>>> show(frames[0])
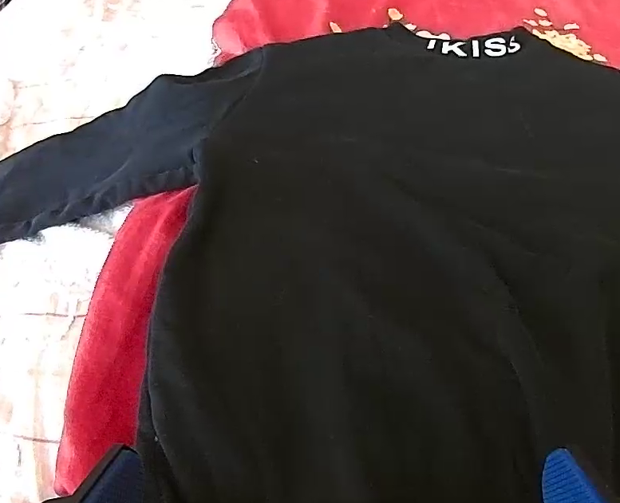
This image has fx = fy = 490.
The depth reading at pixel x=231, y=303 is 24.8 centimeters.
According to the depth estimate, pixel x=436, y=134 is 33.1 centimeters from the camera.
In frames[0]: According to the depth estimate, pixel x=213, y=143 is 33.2 centimeters from the camera.
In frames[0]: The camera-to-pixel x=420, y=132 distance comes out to 33.4 centimeters.
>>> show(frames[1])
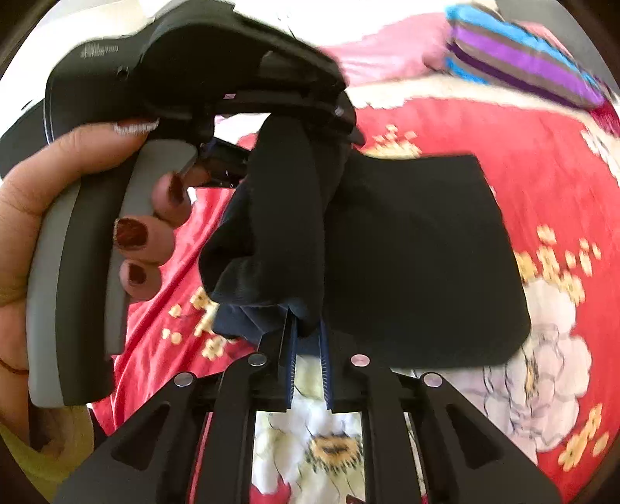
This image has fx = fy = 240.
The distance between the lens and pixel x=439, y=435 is 4.2 centimeters.
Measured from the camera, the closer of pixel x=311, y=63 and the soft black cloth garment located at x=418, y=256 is pixel x=311, y=63.
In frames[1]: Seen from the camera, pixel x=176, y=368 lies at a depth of 19.3 centimeters.
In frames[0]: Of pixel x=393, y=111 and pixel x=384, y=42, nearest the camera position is pixel x=393, y=111.
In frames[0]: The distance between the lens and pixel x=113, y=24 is 59.4 centimeters.
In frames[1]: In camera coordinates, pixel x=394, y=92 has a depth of 48.4 centimeters.
